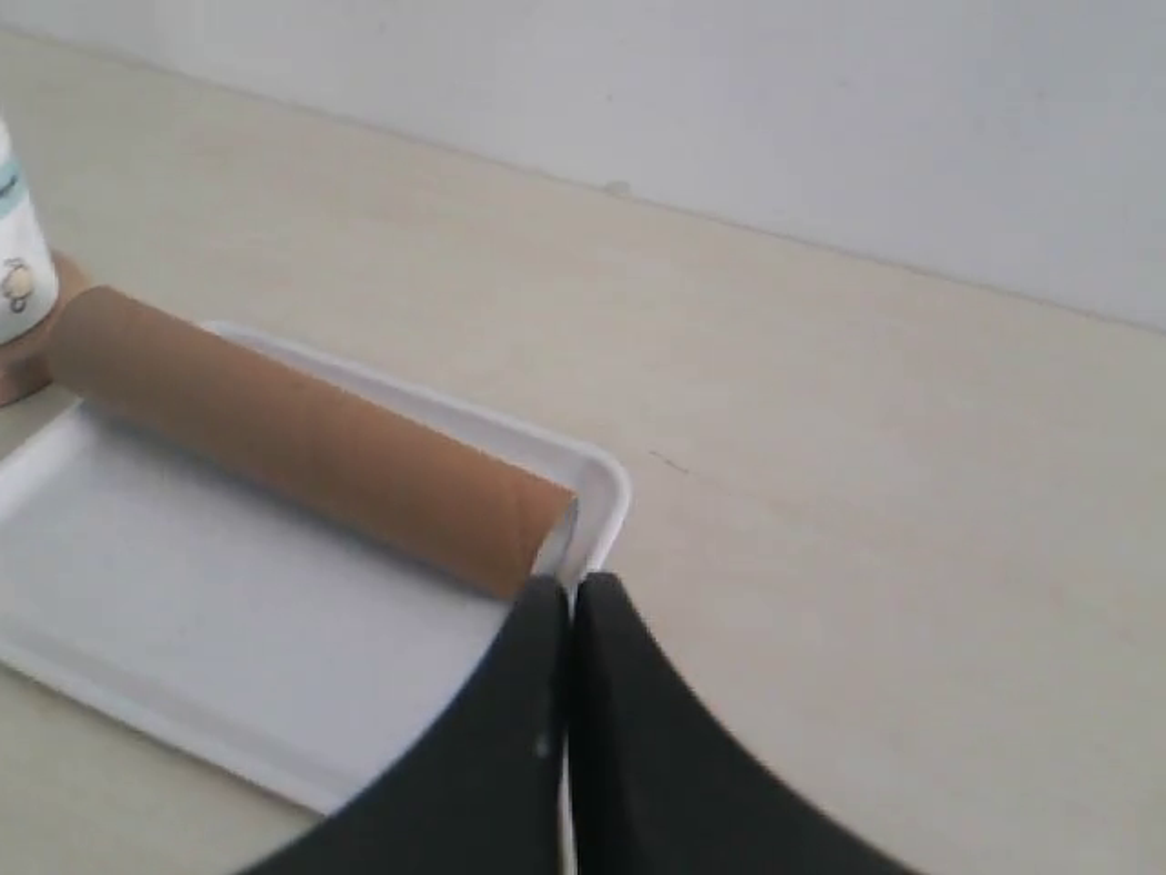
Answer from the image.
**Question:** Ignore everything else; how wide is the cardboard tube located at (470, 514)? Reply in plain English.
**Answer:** Approximately 2.0 inches.

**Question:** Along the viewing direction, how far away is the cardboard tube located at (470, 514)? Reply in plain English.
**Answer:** Roughly 14.0 inches from the viewpoint.

